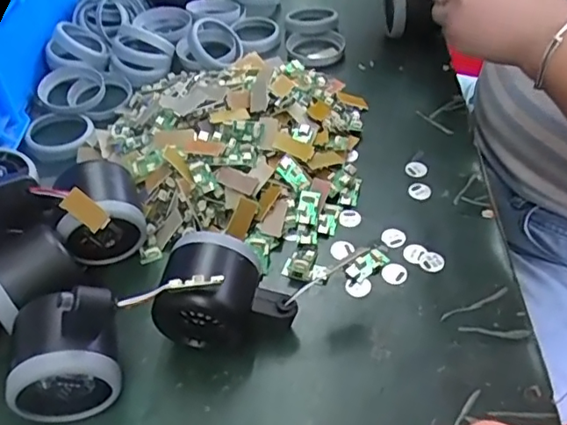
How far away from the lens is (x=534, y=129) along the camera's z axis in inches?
20.58

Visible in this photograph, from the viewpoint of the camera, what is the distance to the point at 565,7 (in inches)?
16.26

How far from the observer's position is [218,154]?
0.41 meters

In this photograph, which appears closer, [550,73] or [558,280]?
[550,73]

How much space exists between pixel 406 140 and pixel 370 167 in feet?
0.14

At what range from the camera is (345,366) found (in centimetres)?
34.1

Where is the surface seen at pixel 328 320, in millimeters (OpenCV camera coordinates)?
(30, 70, 366)

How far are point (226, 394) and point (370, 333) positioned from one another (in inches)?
3.86

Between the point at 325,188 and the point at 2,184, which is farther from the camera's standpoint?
the point at 325,188

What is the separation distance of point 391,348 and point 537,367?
86mm

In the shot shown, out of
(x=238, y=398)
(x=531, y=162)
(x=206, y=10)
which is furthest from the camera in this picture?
(x=206, y=10)

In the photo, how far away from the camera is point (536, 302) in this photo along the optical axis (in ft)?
1.76

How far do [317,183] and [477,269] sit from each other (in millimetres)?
132

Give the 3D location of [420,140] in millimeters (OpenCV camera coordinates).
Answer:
(115, -61, 469)

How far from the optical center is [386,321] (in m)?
0.36

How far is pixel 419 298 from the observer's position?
36.9 centimetres

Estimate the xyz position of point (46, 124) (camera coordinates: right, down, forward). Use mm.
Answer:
(-215, -80, 509)

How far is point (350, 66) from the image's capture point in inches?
21.73

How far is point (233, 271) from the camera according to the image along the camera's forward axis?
33.4 cm

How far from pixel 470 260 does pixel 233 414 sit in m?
0.19

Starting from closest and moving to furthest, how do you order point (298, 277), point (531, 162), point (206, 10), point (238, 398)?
point (238, 398), point (298, 277), point (531, 162), point (206, 10)

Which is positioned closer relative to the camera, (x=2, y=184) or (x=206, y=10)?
(x=2, y=184)

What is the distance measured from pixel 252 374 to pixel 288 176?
154 millimetres
